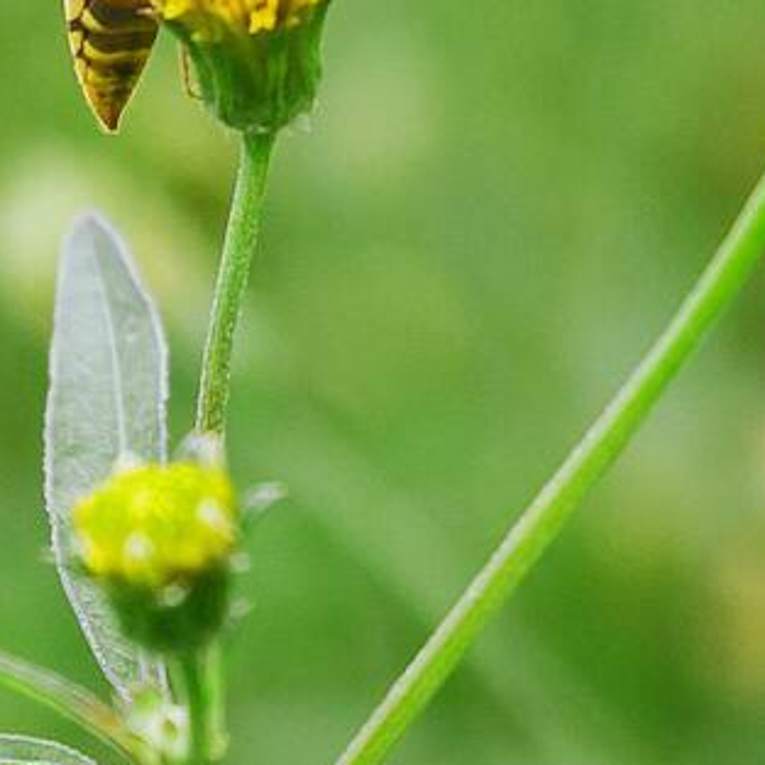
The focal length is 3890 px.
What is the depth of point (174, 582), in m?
0.14
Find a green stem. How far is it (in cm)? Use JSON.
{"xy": [560, 492], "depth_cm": 13.4}
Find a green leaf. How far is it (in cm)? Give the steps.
Position in the image: (101, 416)
Edges: (91, 211), (120, 690)
Apparent size = √((120 − 91)² + (690 − 211)²) = 480 px
True size ≈ 1.8 cm
Distance from the camera = focal length × true size / apparent size = 3890 × 1.8 / 480 = 14.6 cm
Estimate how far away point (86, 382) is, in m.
0.14
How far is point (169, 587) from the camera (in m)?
0.14
